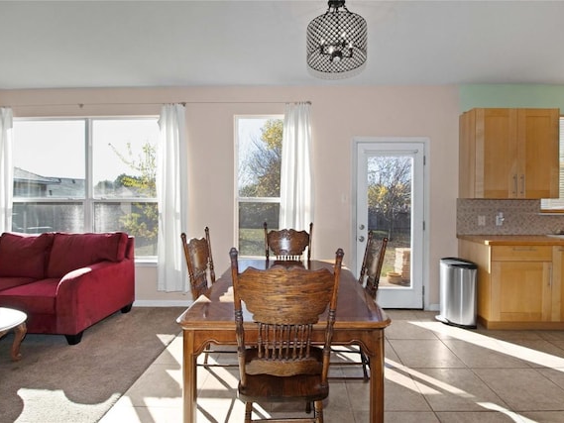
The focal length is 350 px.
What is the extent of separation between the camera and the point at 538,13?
281 cm

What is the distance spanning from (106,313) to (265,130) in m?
2.82

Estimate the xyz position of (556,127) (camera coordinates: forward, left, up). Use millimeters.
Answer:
(3884, -3072, 943)

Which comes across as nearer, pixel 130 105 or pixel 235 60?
pixel 235 60

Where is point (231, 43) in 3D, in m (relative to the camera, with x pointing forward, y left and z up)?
(3.33, 0.48, 1.61)

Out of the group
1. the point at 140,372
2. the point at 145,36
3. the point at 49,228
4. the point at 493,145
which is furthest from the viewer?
the point at 49,228

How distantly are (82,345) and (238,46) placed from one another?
3202 mm

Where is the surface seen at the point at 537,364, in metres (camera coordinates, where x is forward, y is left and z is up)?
(2.90, -2.13, -1.27)

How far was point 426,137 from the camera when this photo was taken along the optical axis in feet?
14.2

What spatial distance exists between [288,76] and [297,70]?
8.0 inches

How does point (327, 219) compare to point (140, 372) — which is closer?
point (140, 372)

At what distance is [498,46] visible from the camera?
3321mm

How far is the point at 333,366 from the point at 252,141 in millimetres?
2871

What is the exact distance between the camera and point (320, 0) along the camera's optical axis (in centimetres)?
268

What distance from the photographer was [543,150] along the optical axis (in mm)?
3888

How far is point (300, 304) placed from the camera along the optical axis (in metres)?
1.50

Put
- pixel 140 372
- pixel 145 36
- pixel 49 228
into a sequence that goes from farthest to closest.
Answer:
pixel 49 228 → pixel 145 36 → pixel 140 372

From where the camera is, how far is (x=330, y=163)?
4.37 meters

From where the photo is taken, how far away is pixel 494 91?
4.29 metres

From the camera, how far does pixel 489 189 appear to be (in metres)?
3.90

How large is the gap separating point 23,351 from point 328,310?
3.05 meters

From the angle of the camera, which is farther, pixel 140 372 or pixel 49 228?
pixel 49 228

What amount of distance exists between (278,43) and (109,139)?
2.68 meters
